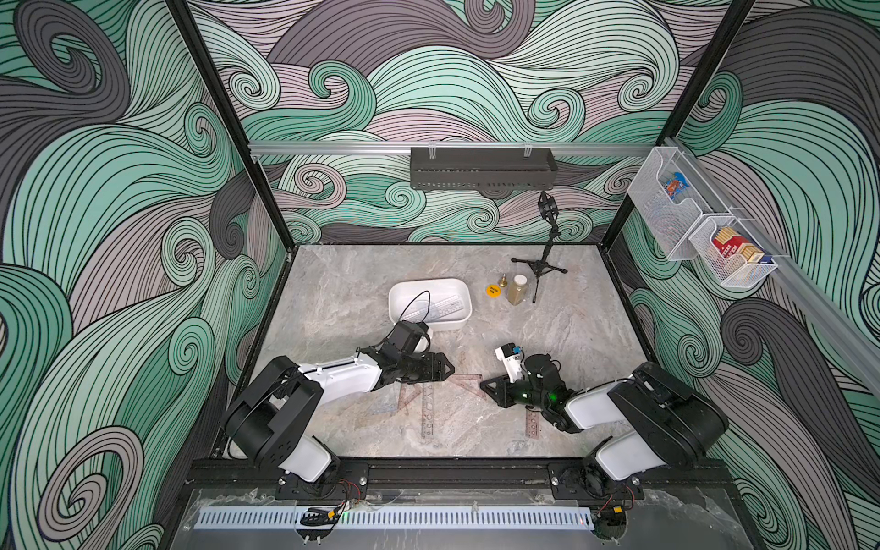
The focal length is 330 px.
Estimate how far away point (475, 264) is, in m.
1.175
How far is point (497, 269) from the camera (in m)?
1.167
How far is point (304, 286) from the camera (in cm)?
111.8
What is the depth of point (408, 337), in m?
0.713
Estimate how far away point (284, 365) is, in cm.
48.3
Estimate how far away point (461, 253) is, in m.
1.214
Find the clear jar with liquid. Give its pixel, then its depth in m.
(517, 291), 1.007 m
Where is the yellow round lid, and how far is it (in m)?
(492, 290), 1.099 m
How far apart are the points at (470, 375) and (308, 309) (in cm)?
54.3
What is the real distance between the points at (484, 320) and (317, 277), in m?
0.588
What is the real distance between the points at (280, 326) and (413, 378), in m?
0.479
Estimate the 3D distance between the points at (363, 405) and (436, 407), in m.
0.190
